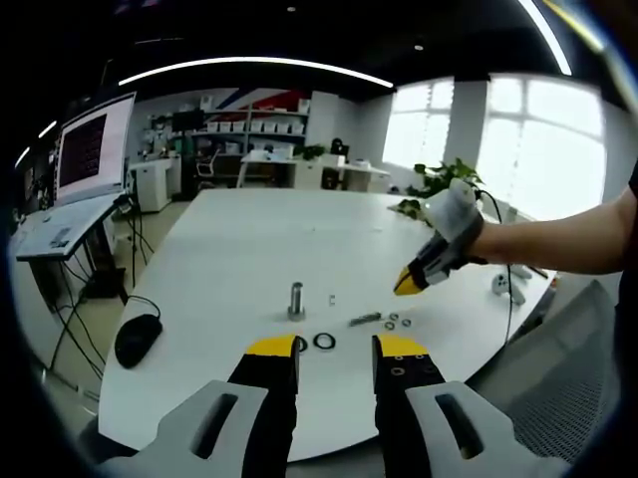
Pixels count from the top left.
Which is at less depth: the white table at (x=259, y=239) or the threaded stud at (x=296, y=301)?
The closer one is the threaded stud.
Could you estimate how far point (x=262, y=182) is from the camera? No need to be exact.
About 4143mm from the camera.
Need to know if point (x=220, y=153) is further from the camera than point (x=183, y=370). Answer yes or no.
Yes.
